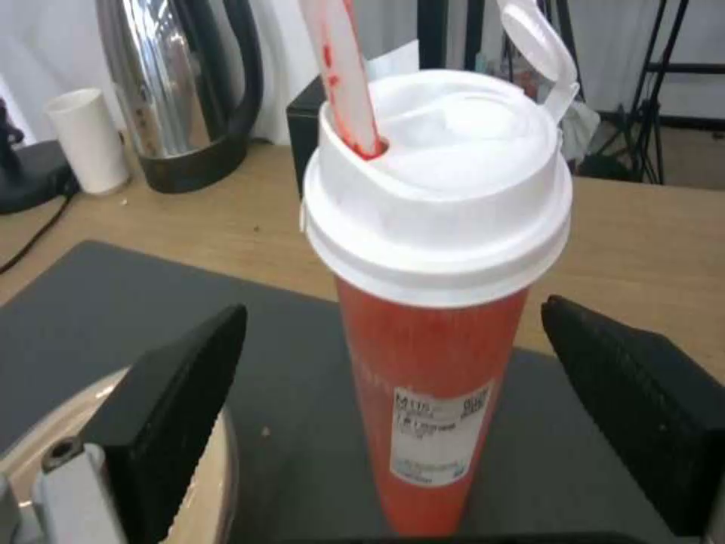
[request] The cup at pixel column 434, row 371 closer than point column 384, row 211?
[reply] No
[request] Tell me the distance from the viewpoint to point column 602, row 24. [inches] Use a full sentence.
[reply] Along the camera's viewing axis, point column 602, row 24 is 83.9 inches out.
[request] Depth reading at point column 86, row 311 (inches)? Use a full sentence.
[reply] The camera is separated from point column 86, row 311 by 15.0 inches.
[request] Checking: how far is point column 299, row 406 from my camera right now (inches)? Use a full sentence.
[reply] Looking through the camera, point column 299, row 406 is about 11.6 inches away.
[request] Point column 202, row 486 vs point column 423, row 53: is the first one nearer the camera?
[reply] Yes
